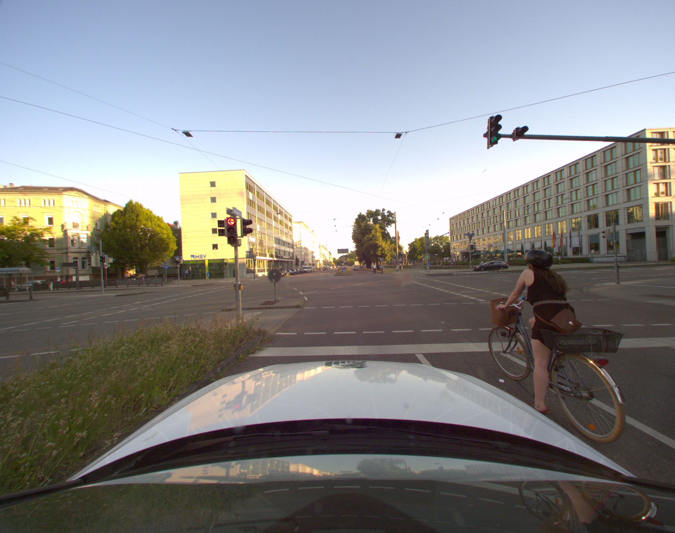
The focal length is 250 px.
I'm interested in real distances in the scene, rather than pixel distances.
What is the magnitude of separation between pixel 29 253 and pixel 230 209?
6085 centimetres

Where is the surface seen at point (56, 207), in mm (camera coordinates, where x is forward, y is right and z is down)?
(43790, -49577, -9829)

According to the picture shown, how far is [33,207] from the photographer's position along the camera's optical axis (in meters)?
43.2

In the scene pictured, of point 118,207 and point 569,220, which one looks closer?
point 118,207

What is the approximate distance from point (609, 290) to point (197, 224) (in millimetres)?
60974

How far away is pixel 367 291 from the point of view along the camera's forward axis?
49.4 ft

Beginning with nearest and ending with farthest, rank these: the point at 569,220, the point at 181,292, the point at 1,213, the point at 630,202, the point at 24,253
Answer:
the point at 181,292, the point at 24,253, the point at 1,213, the point at 630,202, the point at 569,220

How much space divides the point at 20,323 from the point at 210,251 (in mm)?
45607

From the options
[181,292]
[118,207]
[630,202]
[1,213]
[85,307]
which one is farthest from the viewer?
[118,207]

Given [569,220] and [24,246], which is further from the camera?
[569,220]

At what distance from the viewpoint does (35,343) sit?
6635 mm

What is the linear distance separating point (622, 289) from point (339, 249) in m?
37.0

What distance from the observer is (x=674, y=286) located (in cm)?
1190

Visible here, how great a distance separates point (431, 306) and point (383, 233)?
60033mm

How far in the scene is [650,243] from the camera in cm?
4391

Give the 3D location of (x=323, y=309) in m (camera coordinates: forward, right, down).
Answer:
(9.24, -0.69, 1.62)

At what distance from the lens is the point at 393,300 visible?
11.3 meters

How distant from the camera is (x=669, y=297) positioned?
974 cm

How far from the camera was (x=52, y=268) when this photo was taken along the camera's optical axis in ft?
162

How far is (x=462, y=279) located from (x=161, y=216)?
5757 cm

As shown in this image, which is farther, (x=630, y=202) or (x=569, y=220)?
(x=569, y=220)

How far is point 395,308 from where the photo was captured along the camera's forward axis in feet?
29.9

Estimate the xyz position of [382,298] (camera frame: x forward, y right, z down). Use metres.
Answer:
(11.79, 1.90, 1.56)
